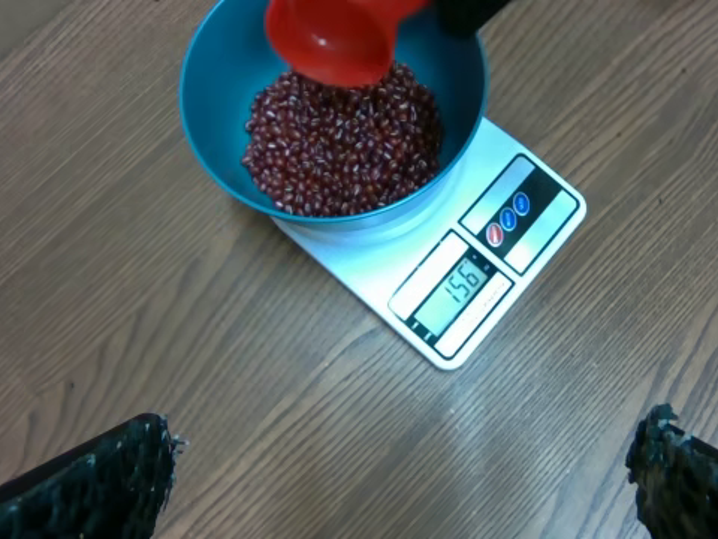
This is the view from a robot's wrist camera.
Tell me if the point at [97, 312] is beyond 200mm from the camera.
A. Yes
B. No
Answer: A. Yes
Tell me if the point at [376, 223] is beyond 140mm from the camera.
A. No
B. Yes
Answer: B. Yes
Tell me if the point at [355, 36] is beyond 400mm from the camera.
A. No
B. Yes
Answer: A. No
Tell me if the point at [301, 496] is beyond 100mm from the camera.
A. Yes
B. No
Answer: A. Yes
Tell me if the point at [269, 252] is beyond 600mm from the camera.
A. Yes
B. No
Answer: B. No
